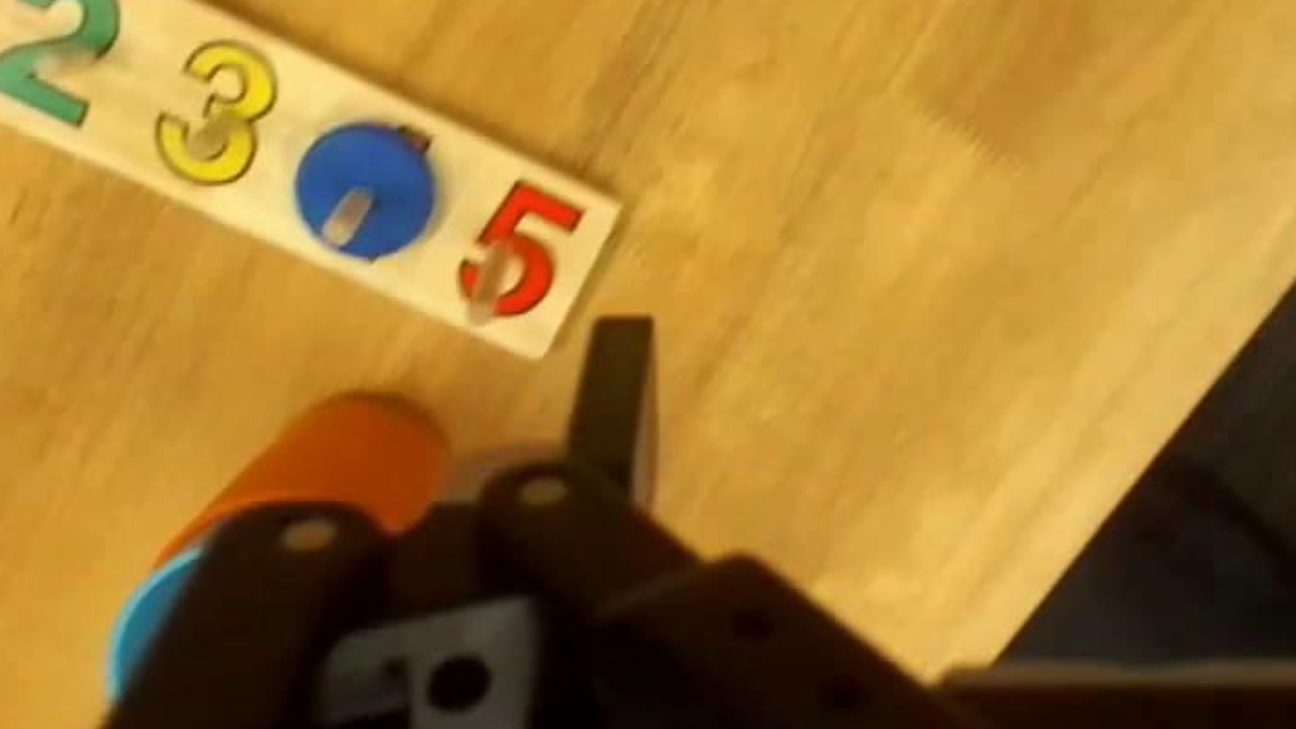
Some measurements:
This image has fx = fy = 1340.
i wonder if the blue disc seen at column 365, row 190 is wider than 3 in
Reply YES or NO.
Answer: NO
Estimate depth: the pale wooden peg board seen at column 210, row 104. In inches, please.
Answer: 14.4 in
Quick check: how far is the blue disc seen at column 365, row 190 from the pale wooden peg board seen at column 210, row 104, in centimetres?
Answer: 4.9 cm
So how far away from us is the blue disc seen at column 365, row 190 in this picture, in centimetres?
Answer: 36.6 cm
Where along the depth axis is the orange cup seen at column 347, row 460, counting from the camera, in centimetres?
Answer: 35.6 cm
